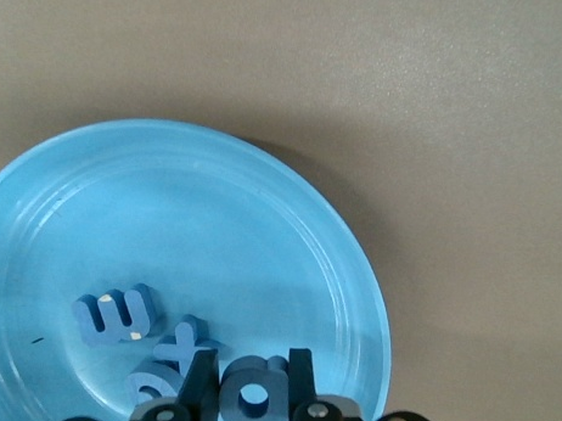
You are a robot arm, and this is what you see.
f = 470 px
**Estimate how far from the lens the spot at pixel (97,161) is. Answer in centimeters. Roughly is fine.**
20 centimeters

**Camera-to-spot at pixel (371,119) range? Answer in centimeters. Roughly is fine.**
20 centimeters

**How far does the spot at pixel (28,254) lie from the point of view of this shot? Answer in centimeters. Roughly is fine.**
22 centimeters

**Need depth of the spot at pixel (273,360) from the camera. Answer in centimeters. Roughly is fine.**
15 centimeters

